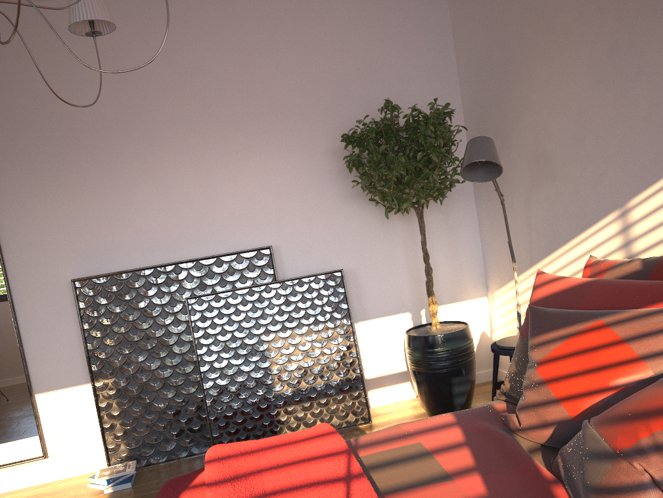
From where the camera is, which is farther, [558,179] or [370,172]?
[370,172]

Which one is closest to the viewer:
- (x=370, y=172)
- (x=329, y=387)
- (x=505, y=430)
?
(x=505, y=430)

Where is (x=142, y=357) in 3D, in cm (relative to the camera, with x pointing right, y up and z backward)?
(-119, -68, -362)

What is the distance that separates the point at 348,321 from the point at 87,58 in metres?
2.30

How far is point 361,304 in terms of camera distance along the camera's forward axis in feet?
13.2

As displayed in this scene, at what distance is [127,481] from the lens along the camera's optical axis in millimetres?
3326

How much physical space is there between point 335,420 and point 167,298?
1.32m

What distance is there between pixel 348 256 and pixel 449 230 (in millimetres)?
754

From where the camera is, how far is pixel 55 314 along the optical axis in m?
3.62

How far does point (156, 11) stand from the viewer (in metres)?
3.72

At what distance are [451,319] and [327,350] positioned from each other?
38.8 inches

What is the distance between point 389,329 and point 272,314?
874mm

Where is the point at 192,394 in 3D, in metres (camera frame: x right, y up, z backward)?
(-0.89, -0.93, -3.67)

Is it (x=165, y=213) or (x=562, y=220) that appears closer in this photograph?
(x=562, y=220)

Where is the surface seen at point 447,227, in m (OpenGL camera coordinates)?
(0.82, 0.15, -4.14)

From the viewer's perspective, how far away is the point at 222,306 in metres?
3.66

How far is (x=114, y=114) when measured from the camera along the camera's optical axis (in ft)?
12.1

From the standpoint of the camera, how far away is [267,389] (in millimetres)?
3649

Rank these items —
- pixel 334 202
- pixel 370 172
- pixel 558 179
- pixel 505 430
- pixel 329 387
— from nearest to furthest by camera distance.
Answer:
pixel 505 430 < pixel 558 179 < pixel 370 172 < pixel 329 387 < pixel 334 202

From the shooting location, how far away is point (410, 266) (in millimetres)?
4086

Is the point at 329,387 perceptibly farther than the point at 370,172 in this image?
Yes

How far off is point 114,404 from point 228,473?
2.13 metres

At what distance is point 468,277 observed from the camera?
418 cm
